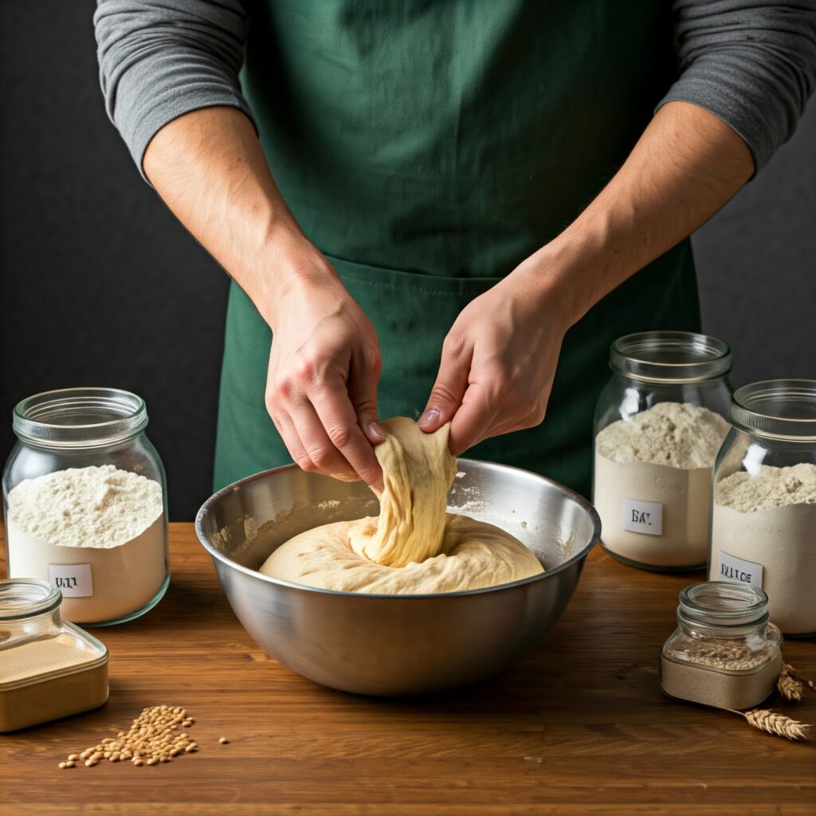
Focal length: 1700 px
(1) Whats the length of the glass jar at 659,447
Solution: My estimate is 0.7ft.
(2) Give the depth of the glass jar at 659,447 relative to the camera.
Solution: 4.6ft or so.
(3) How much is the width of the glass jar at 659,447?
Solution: 0.3ft wide.
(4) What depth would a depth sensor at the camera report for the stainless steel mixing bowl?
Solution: Roughly 3.8ft from the viewpoint.
